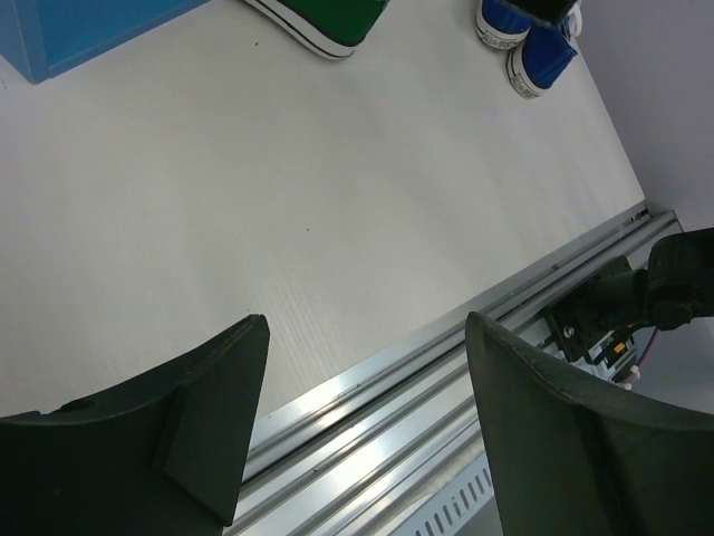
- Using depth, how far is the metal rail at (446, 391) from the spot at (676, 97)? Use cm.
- approximately 60.5 cm
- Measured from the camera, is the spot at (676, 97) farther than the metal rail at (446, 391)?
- yes
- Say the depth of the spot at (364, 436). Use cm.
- approximately 35.0 cm
